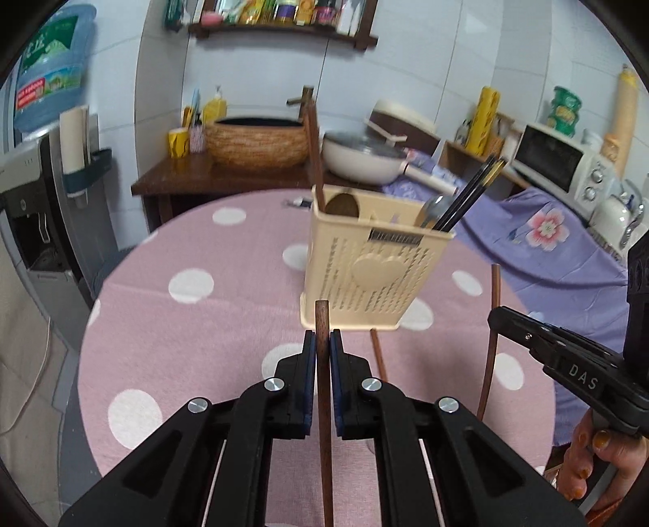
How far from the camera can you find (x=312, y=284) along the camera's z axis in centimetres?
25.8

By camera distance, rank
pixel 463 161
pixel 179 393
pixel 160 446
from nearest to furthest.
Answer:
pixel 160 446, pixel 179 393, pixel 463 161

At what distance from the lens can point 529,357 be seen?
306mm

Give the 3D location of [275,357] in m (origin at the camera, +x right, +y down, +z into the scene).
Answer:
(-0.054, 0.095, 0.264)

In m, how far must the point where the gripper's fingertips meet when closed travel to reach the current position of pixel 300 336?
0.17

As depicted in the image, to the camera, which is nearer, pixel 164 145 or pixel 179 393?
pixel 179 393

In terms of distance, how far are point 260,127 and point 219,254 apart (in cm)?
40.8

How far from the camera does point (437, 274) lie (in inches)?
17.37

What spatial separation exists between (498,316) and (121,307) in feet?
1.39

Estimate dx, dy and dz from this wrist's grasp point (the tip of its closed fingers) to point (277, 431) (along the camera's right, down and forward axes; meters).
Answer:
(-0.014, 0.015, -0.066)

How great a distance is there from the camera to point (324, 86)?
33.20 inches

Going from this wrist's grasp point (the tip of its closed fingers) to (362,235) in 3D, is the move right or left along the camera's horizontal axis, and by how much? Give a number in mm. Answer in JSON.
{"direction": "right", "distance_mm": 34}

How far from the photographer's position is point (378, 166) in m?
0.68

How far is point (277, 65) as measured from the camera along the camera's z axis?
747 millimetres

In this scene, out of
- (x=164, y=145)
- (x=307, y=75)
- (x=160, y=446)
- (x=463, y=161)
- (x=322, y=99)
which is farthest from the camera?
(x=463, y=161)

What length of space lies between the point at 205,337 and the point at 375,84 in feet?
3.78

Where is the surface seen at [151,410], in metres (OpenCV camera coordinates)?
(-0.175, 0.140, 0.179)

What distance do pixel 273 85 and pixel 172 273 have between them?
3.019ft

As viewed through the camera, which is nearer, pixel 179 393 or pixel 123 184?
pixel 179 393

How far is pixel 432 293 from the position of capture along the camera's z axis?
0.39m

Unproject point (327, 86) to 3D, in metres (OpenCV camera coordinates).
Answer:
(0.015, -0.794, 0.847)

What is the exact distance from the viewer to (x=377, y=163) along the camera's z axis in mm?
669

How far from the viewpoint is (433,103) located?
3.041 ft

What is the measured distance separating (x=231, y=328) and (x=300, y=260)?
16.8 centimetres

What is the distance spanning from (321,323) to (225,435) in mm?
72

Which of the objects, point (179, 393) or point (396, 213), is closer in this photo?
point (179, 393)

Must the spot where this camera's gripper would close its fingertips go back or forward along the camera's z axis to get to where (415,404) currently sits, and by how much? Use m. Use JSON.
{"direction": "back", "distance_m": 0.059}
